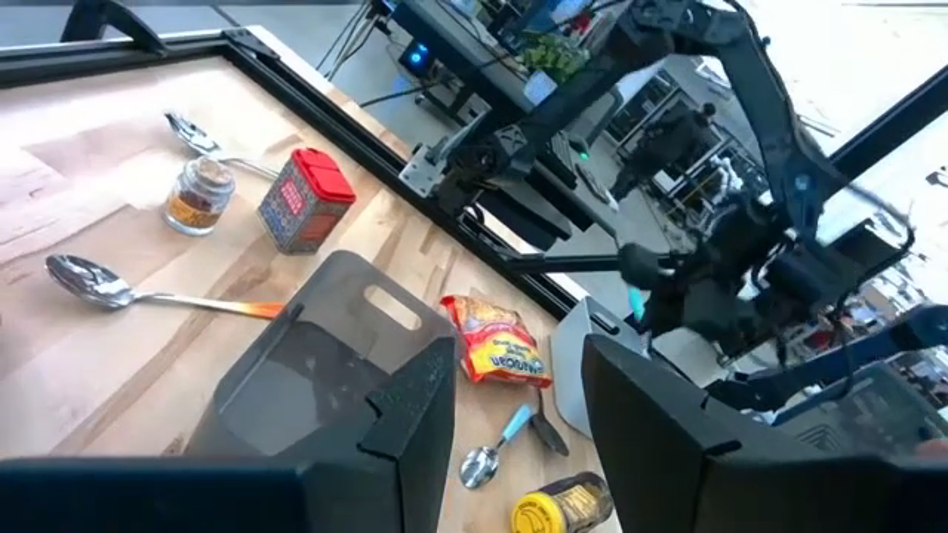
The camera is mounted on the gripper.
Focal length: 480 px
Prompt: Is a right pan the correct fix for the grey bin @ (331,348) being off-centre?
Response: No

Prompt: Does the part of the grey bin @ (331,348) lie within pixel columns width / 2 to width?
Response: No

